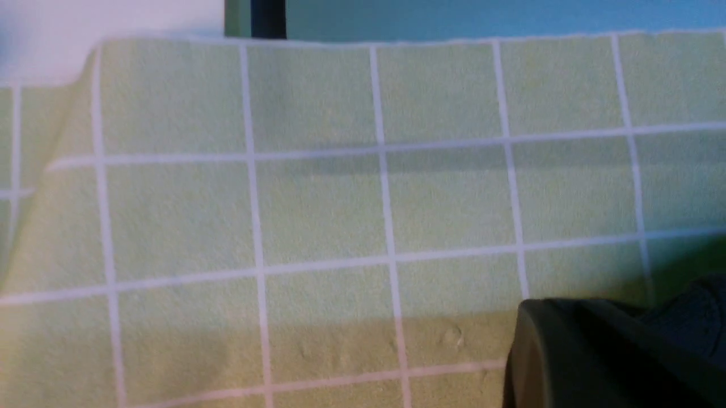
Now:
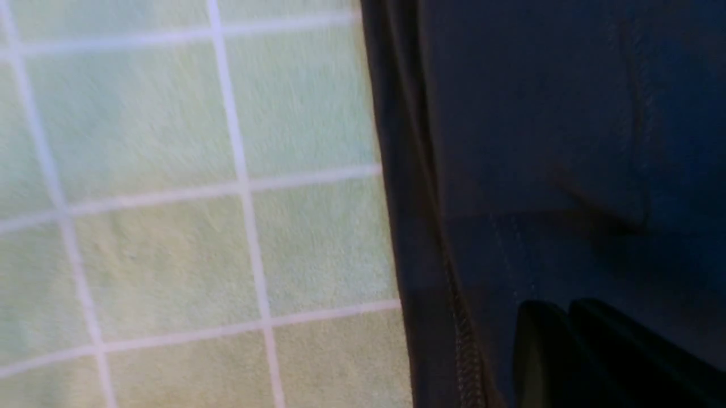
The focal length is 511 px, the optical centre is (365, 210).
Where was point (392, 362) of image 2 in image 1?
out of view
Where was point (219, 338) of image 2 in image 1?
out of view
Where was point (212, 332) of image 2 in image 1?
out of view
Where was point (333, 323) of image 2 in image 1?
out of view
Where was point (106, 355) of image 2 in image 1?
out of view
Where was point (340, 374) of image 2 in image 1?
out of view
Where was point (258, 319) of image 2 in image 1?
out of view
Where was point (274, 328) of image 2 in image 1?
out of view
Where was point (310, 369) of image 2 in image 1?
out of view
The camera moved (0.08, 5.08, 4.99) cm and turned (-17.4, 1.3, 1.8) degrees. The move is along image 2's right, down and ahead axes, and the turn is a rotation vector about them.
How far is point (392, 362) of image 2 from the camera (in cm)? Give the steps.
Same point in image 1: out of view, so can't triangulate
Estimated depth ≈ 15.3 cm
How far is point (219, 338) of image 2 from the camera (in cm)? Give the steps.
Same point in image 1: out of view, so can't triangulate
Estimated depth ≈ 14.7 cm
